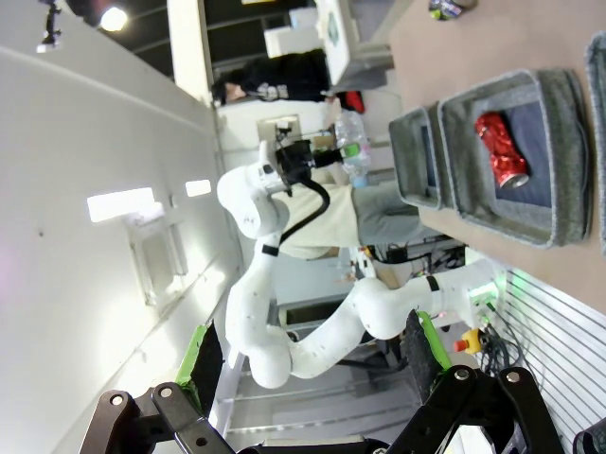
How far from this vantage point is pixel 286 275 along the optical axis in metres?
5.658

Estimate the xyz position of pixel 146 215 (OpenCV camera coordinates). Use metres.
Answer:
(-1.374, -0.166, 2.863)

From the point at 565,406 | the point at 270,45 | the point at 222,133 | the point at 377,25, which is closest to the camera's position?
the point at 565,406

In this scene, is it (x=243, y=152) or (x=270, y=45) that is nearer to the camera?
(x=270, y=45)

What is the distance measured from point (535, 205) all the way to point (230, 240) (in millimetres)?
5381

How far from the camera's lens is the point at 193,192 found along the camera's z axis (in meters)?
4.294

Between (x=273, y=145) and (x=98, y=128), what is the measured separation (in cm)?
222.2

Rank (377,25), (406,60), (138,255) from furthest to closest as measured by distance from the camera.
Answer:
1. (377,25)
2. (138,255)
3. (406,60)

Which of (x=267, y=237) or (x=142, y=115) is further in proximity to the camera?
(x=142, y=115)

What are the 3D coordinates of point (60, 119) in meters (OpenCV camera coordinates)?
(-1.582, -0.751, 1.789)

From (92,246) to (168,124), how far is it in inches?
86.42

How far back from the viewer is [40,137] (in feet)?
5.216

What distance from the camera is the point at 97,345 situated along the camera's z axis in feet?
6.092

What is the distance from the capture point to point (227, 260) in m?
5.213

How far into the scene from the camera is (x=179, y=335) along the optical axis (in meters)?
3.047

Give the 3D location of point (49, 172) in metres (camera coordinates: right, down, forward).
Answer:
(-1.518, -0.371, 1.675)

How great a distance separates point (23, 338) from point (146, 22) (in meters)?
6.019

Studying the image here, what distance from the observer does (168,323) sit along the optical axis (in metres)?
2.872

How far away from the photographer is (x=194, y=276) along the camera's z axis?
3.768 m

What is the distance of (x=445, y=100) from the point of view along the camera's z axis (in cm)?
52.6

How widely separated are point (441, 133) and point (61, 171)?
215.8 cm

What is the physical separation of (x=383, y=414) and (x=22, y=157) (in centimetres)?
408.0

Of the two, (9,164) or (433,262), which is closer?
(9,164)
